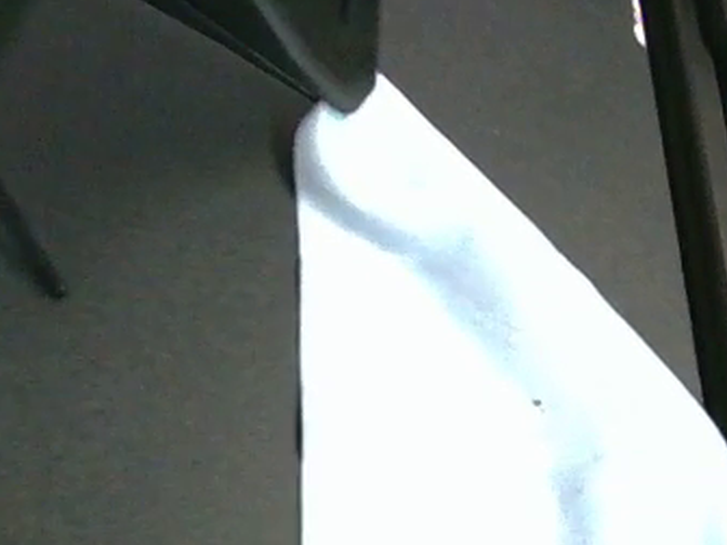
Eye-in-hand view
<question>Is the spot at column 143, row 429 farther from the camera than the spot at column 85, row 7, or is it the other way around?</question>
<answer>the spot at column 85, row 7</answer>
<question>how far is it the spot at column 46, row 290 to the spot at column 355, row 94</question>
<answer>~7.7 cm</answer>
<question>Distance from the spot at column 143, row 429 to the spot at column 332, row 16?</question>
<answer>~8.9 cm</answer>
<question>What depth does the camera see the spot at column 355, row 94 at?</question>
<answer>~21.2 cm</answer>
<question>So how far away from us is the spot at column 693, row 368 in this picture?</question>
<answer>~22.3 cm</answer>
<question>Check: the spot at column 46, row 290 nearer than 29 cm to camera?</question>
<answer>yes</answer>
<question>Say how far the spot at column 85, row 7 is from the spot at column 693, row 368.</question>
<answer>~16.8 cm</answer>
